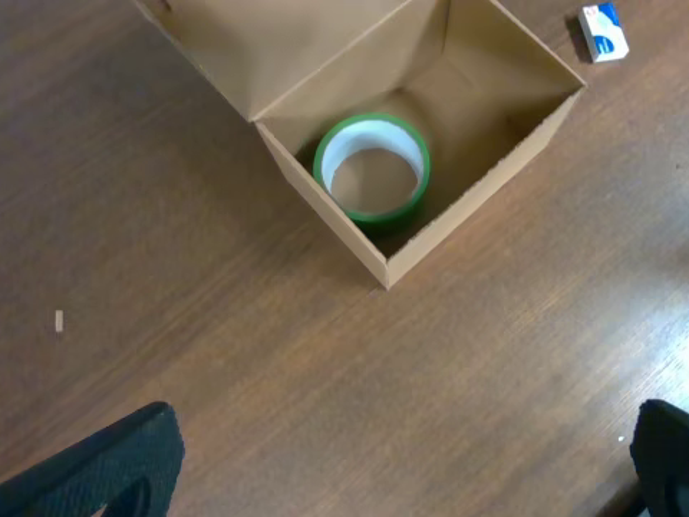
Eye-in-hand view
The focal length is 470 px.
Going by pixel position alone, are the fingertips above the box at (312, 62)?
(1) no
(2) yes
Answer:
(1) no
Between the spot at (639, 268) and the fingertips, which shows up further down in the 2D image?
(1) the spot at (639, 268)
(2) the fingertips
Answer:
(2) the fingertips
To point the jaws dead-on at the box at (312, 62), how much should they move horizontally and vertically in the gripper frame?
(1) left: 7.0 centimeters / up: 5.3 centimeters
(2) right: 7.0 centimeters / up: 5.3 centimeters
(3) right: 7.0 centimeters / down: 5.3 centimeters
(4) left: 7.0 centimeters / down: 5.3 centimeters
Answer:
(1) left: 7.0 centimeters / up: 5.3 centimeters
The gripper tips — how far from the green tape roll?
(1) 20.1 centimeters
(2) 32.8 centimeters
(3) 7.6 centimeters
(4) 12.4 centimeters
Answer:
(2) 32.8 centimeters
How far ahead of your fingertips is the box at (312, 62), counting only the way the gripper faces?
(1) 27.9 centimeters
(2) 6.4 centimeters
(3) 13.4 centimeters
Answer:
(1) 27.9 centimeters
